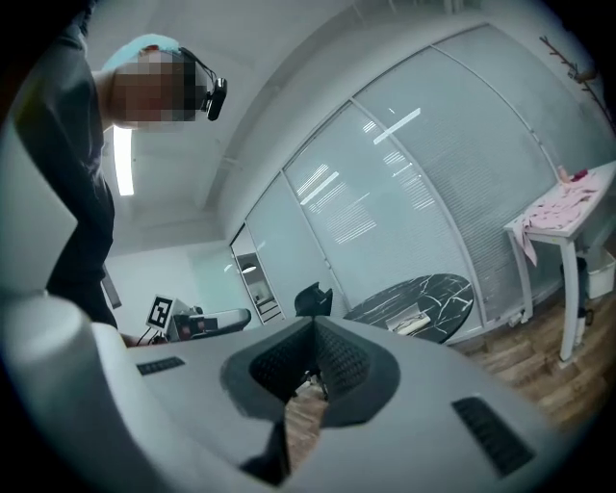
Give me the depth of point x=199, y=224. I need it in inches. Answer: 106.1 in.
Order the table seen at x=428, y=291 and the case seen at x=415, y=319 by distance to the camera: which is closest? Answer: The case.
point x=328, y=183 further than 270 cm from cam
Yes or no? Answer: No.
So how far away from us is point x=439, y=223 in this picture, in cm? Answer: 81.6 cm.
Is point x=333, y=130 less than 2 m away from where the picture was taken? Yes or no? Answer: Yes.
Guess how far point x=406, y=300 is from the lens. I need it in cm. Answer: 71.5 cm.
